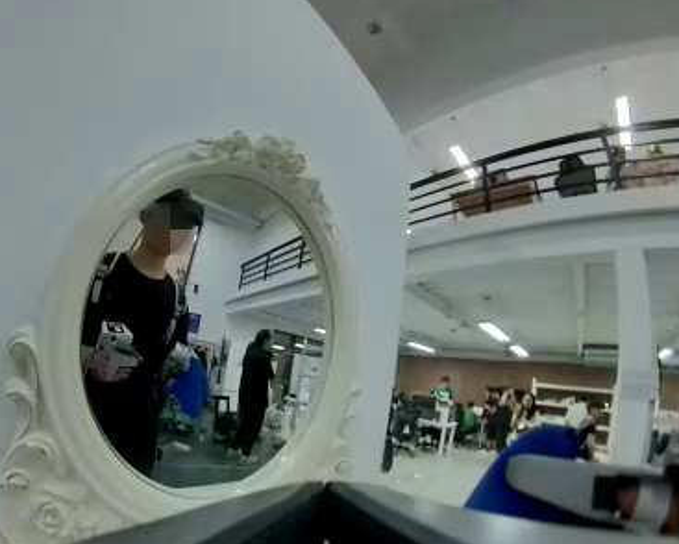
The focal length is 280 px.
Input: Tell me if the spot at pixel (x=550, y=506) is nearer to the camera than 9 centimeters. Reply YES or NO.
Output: NO.
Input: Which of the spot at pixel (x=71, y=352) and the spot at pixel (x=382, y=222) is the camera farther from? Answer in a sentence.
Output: The more distant is the spot at pixel (x=382, y=222).
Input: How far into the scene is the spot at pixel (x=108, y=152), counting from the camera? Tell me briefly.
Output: Close to 36.2 centimeters.
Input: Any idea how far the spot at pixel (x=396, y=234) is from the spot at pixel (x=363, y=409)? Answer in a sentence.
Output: It's about 54.6 centimeters.
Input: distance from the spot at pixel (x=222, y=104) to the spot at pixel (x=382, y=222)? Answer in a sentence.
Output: It comes to 51.4 centimeters.
